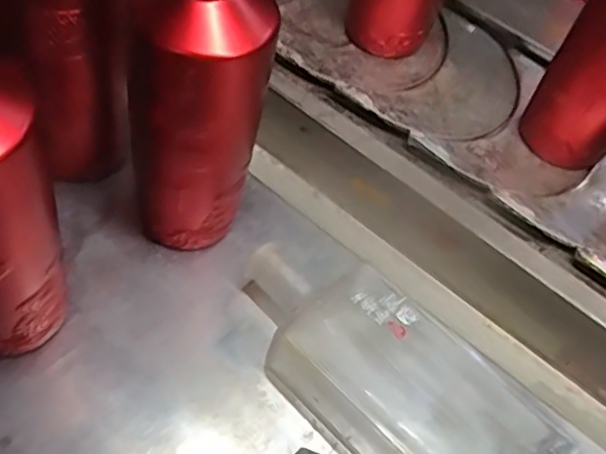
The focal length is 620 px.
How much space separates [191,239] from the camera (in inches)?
17.46

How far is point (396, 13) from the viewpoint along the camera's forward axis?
22.11 inches

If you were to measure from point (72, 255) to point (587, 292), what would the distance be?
0.365 m

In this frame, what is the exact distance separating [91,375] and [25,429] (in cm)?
5.1

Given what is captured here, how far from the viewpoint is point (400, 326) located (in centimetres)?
39.7

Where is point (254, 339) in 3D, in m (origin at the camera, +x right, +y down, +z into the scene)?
(-0.033, 0.078, 0.427)

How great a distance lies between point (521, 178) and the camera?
1.710ft

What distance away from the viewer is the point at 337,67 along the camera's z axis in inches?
22.48

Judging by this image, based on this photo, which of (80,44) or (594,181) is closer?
(80,44)

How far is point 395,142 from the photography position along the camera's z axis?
52.7 cm

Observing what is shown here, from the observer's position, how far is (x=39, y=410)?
360 mm

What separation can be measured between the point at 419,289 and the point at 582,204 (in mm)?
141

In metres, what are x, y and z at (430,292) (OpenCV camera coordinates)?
(0.104, 0.055, 0.527)

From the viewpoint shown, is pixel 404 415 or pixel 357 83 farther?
pixel 357 83

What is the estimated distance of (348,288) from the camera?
0.407 metres

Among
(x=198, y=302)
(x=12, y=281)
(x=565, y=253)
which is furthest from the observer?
(x=565, y=253)

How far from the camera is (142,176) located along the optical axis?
0.436 meters

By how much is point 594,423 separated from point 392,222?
0.702ft

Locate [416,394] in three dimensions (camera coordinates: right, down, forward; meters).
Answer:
(0.067, 0.099, 0.371)

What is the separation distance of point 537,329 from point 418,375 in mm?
154

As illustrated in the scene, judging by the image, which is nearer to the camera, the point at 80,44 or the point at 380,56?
the point at 80,44

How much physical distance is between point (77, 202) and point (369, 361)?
0.246m

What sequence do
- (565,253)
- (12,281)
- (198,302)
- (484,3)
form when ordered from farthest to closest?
(484,3) → (565,253) → (198,302) → (12,281)
